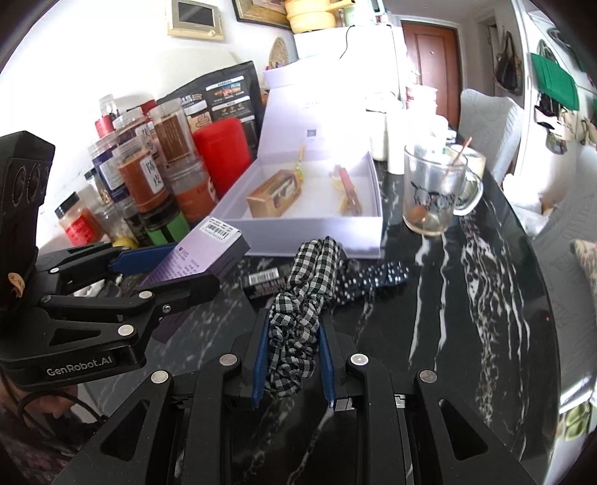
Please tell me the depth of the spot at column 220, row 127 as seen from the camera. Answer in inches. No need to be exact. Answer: Looking through the camera, the spot at column 220, row 127 is about 14 inches away.
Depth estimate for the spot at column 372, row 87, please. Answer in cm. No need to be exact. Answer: From the lens, the spot at column 372, row 87 is about 79 centimetres away.
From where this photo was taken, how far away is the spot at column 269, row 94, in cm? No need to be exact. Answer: The camera sees the spot at column 269, row 94 at a depth of 46 centimetres.
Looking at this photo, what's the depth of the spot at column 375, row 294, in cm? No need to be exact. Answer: The camera sees the spot at column 375, row 294 at a depth of 23 centimetres.
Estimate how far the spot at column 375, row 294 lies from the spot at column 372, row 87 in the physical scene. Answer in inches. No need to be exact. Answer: The distance of the spot at column 372, row 87 from the spot at column 375, row 294 is about 40 inches.
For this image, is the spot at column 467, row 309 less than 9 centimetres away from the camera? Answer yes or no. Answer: No
